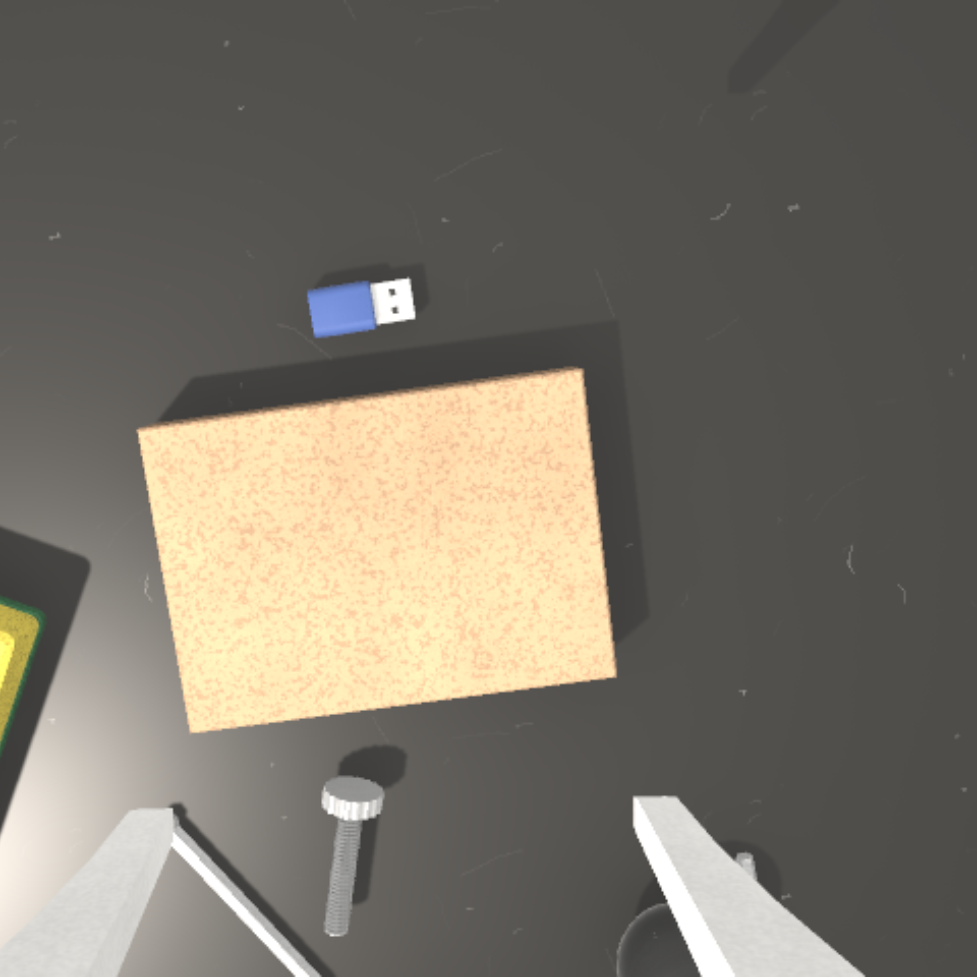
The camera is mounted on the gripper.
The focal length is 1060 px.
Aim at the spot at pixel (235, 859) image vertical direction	Down
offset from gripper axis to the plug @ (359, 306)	Left: 0.5 inches, up: 2.9 inches
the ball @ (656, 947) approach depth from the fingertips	6.4 inches
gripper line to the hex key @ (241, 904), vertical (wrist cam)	Down: 4.7 inches
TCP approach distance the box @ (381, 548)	6.7 inches
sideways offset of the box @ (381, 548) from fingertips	Left: 0.2 inches
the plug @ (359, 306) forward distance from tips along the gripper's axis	7.2 inches
